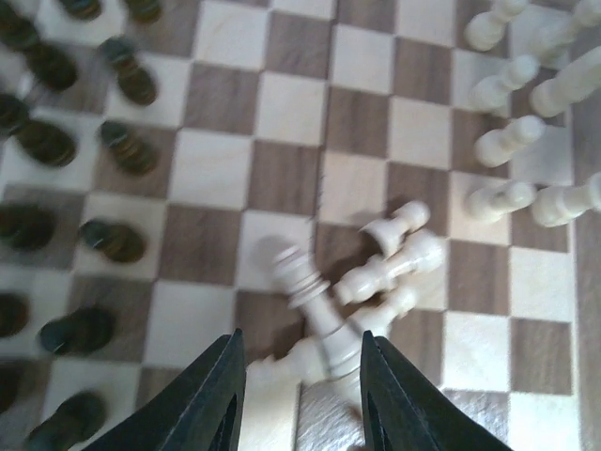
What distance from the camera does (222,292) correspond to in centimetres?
14.0

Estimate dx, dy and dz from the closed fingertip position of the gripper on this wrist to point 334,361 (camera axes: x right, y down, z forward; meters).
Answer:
(0.011, 0.013, 0.032)

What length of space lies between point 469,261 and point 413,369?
0.332 ft

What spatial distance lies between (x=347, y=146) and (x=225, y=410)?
0.114 m

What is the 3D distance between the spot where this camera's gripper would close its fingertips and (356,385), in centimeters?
4.4

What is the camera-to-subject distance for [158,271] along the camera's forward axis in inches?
5.46

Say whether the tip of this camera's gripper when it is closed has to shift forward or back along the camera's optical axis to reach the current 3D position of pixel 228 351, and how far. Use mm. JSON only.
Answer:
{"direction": "back", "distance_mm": 17}

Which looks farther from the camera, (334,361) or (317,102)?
(317,102)

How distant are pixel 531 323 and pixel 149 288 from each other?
159mm

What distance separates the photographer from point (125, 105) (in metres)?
0.147

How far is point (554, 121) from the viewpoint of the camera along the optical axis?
0.176 metres

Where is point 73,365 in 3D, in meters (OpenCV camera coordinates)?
(-0.081, 0.049, 0.130)

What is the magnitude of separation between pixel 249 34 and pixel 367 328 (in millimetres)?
132

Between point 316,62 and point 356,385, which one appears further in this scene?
point 316,62

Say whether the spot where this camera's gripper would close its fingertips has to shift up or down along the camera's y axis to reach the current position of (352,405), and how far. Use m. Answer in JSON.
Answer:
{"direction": "down", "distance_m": 0.035}

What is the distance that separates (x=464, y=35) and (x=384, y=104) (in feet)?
0.190

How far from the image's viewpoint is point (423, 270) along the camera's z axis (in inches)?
5.60

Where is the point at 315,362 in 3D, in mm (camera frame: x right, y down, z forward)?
(5, 46, 127)

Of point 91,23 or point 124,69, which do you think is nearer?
point 124,69

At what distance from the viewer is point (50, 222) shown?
0.441ft

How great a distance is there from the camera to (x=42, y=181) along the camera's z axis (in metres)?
0.138

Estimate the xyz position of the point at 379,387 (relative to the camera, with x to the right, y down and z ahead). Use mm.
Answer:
(16, 32, 73)

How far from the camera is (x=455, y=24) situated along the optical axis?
0.577 feet

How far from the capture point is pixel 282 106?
15.6 centimetres

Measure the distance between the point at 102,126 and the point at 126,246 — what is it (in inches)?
1.59
